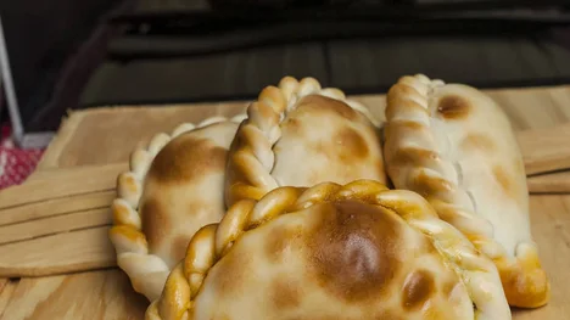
Prompt: Estimate how far from the lens the empanada near (322, 290) is. Use cm. No need to be exact.
Response: 46

